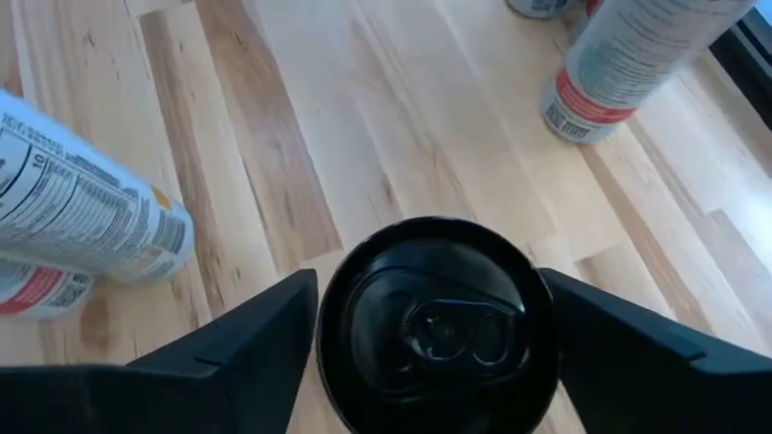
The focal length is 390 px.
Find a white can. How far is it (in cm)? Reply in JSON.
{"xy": [89, 222], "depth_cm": 15.9}
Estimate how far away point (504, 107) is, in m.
0.283
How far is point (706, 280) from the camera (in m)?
0.250
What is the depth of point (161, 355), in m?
0.061
